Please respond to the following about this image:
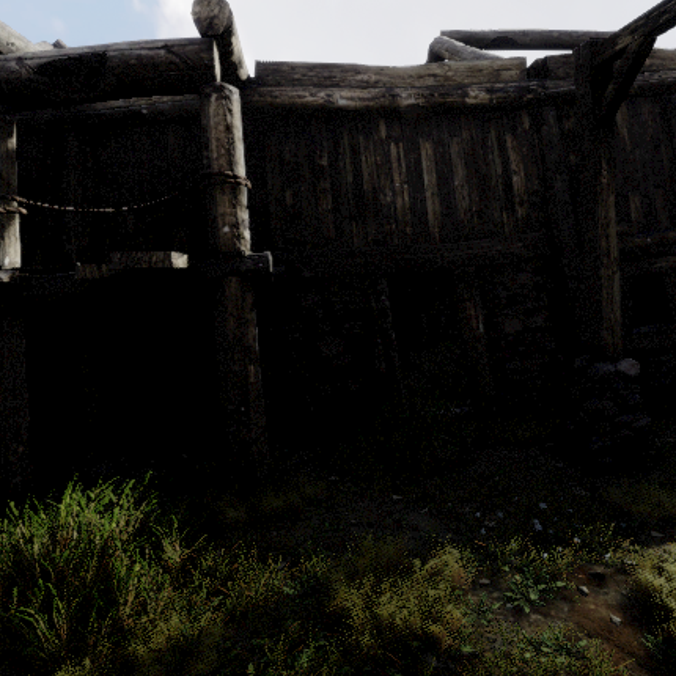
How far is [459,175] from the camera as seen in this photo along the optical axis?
307 inches

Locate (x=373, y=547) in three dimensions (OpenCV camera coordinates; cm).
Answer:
(32, 171, 411)

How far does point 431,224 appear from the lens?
7736mm

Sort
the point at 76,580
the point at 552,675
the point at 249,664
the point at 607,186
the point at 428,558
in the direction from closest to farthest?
the point at 552,675 → the point at 249,664 → the point at 76,580 → the point at 428,558 → the point at 607,186

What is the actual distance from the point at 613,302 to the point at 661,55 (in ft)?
17.9

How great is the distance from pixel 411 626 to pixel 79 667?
1831 mm

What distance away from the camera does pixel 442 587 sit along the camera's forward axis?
3566mm

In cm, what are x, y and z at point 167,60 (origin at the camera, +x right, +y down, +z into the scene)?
(-169, -283, 533)

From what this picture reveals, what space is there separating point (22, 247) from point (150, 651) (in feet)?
20.6

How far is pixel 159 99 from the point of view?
24.7 feet

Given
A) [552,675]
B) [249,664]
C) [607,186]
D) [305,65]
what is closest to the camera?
[552,675]

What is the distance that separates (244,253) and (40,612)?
3.35m

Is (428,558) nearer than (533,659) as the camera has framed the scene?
No

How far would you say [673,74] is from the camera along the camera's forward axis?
7.90 m

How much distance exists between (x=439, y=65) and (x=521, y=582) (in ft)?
24.5

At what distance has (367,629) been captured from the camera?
10.1 feet

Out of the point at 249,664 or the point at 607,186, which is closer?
the point at 249,664

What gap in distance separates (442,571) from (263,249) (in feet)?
17.2

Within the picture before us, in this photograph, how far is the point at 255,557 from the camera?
401cm

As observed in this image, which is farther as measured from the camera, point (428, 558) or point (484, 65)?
point (484, 65)

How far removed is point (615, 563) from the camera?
148 inches

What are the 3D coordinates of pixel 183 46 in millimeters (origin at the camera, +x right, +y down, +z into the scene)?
(-1546, -3004, 5358)

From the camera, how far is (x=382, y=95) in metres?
7.69
